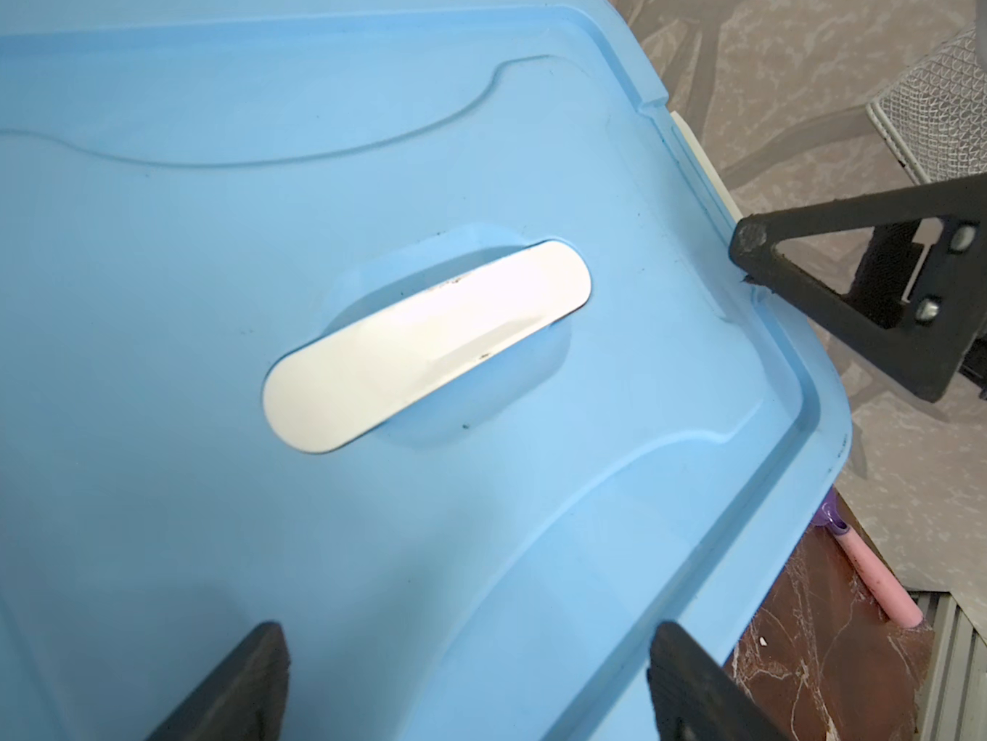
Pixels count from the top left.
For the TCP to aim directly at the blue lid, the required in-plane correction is 2.8 in to the left and 2.5 in up.
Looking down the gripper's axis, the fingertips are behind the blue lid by 2.1 in.
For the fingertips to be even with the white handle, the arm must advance 2.4 in.
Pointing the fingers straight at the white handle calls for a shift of 0.4 in to the left and 1.3 in up.
